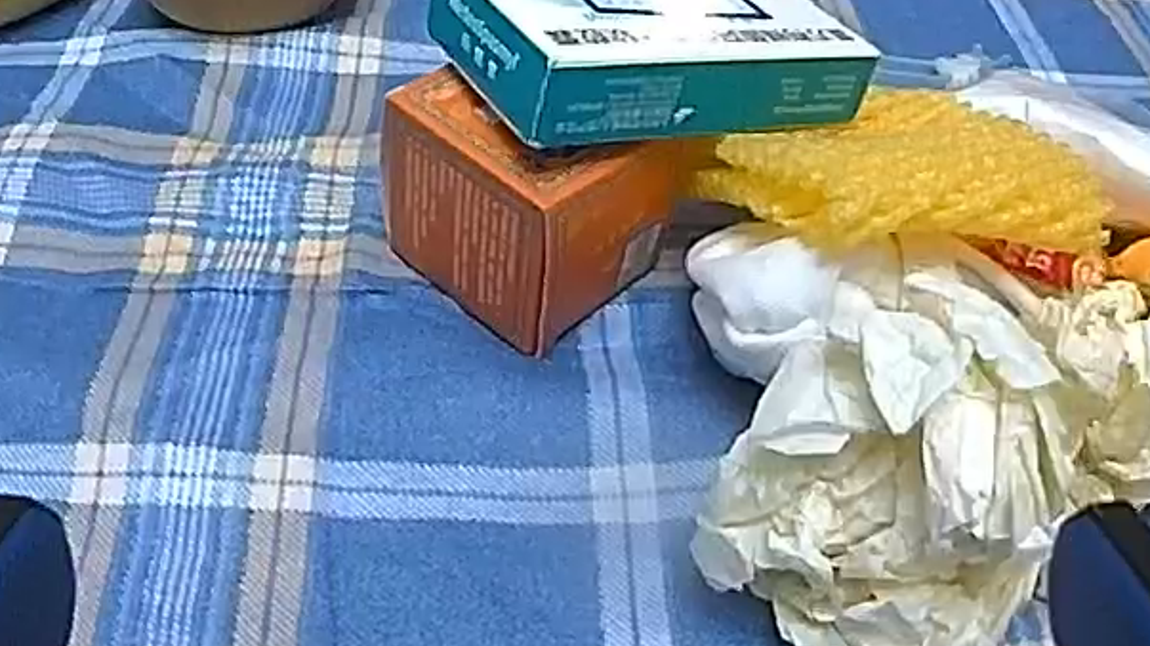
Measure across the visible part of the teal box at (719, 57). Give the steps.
Real span ≈ 9.8 cm
Edge pixels: (440, 52), (879, 61)
Span in the image = √((879 - 440)² + (61 - 52)²) = 439 px
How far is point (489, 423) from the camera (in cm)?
23.4
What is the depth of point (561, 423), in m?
0.236
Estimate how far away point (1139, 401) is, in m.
0.195
